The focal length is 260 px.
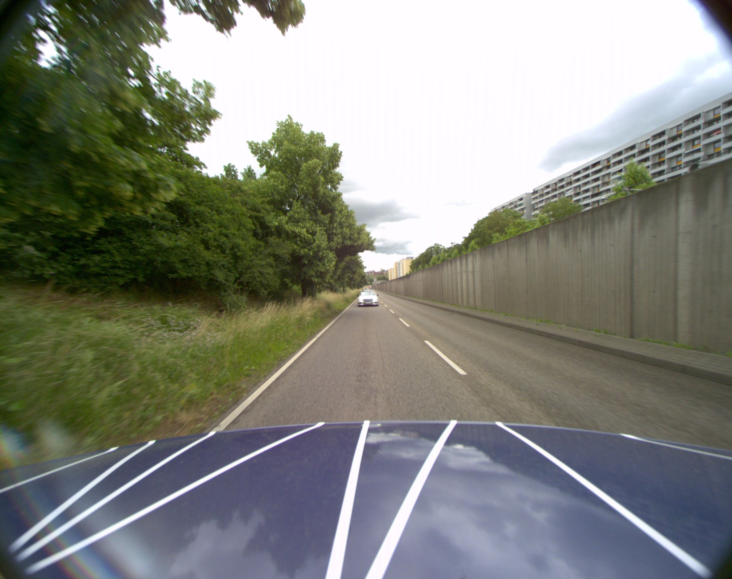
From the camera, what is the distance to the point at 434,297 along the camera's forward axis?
2375 cm

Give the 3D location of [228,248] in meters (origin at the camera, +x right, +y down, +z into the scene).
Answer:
(-4.68, -1.46, 8.64)

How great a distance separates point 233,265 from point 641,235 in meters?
11.6

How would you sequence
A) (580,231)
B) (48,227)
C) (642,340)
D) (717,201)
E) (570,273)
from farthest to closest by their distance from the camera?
(570,273) → (580,231) → (642,340) → (717,201) → (48,227)

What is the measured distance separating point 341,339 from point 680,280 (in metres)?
8.15

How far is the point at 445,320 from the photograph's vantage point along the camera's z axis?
41.5 ft

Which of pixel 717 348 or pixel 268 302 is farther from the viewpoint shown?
pixel 268 302

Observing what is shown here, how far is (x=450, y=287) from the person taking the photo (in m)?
18.8

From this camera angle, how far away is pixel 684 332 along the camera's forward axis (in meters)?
4.95

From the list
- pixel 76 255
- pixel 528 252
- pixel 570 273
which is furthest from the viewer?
pixel 528 252

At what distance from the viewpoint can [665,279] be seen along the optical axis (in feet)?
17.1

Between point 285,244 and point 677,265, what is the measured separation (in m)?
12.2

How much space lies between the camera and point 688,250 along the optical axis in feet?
15.8

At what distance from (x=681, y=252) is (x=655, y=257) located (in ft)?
1.60

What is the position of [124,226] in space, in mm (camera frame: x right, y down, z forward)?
(-2900, -777, 3062)

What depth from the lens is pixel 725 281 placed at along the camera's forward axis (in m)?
4.34

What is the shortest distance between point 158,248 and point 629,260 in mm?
11235

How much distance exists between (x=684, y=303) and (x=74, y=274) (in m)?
12.8

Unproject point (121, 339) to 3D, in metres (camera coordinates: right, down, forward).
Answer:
(-4.87, 0.93, 5.09)

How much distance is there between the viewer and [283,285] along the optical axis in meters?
14.5

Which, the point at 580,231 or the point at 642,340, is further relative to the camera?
the point at 580,231

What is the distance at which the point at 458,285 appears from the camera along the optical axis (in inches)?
676

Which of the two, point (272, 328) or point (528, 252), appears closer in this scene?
point (272, 328)
